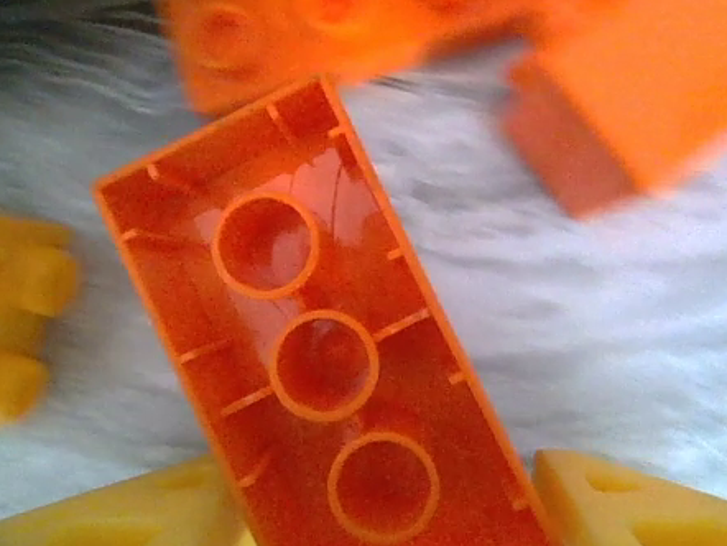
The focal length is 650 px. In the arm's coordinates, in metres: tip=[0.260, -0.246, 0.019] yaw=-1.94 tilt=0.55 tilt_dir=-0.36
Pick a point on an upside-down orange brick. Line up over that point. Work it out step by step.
Upside-down orange brick: pixel (321, 375)
Going straight down, the gripper lands at: (395, 487)
Error right in the image ~ -0.008 m
Error up in the image ~ 0.018 m
Image right, in the arm's axes = (cos(yaw), sin(yaw)) = (cos(-1.94), sin(-1.94)) = (-0.361, -0.933)
Image up, in the arm's axes = (-sin(yaw), cos(yaw)) = (0.933, -0.361)
Move = error right * image right + error up * image up = -0.008 * (-0.361, -0.933) + 0.018 * (0.933, -0.361) = (0.020, 0.001) m
Goal = tip + move = (0.260, -0.246) + (0.020, 0.001) = (0.280, -0.245) m
Length of the move = sqrt(0.020**2 + 0.001**2) = 0.02002 m
Lined up already (within 0.02 m)? 0.02002 >= 0.02, so no
